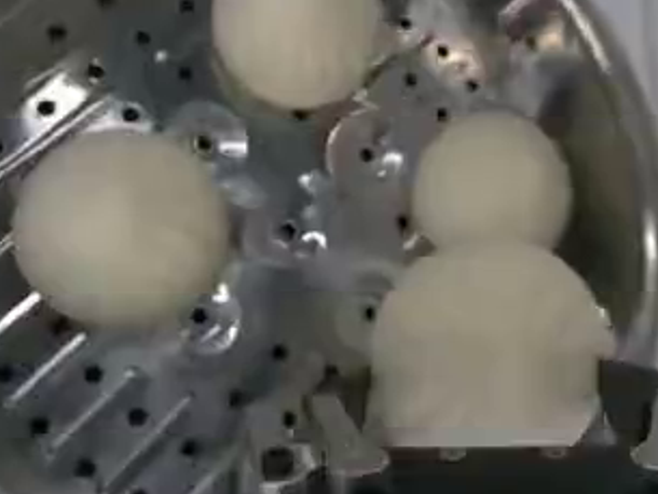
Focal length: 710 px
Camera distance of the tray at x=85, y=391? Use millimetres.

288 mm.

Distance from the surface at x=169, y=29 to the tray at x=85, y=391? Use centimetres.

16 cm.

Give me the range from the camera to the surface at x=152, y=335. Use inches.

12 in.

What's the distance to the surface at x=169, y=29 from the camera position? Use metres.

0.32 m.

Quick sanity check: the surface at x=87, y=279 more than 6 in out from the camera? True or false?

True.

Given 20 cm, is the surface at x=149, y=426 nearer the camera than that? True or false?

False.

